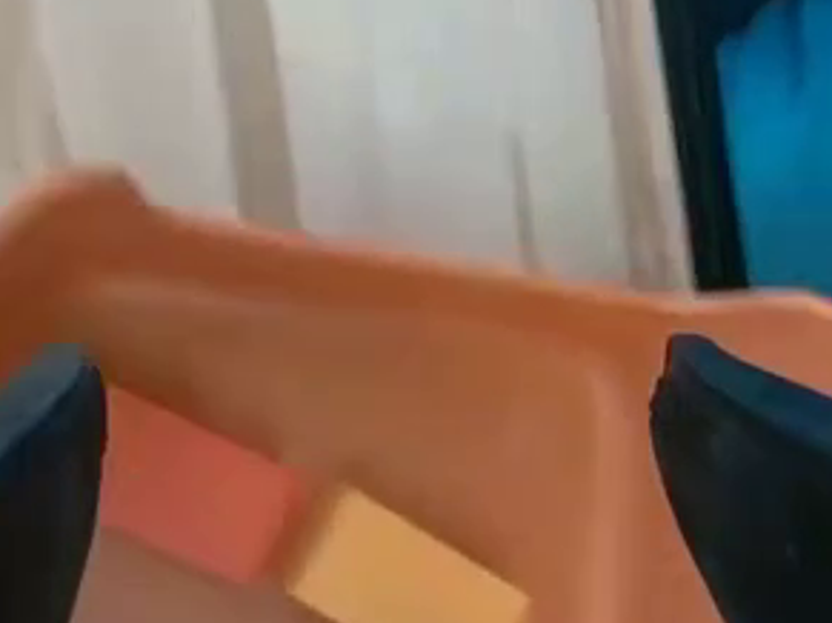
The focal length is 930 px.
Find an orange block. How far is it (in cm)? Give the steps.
Pixel: (198, 492)
Edges: (156, 551), (212, 432)
Size in pixels = √((212 − 156)² + (551 − 432)²) = 132 px
Physical size ≈ 3.0 cm
Depth = focal length × physical size / size in pixels = 930 × 3.0 / 132 = 21.1 cm
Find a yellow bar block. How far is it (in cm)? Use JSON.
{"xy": [381, 578], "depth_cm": 23.4}
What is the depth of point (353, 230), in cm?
24.9
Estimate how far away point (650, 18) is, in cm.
29.3
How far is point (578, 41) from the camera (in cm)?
28.1
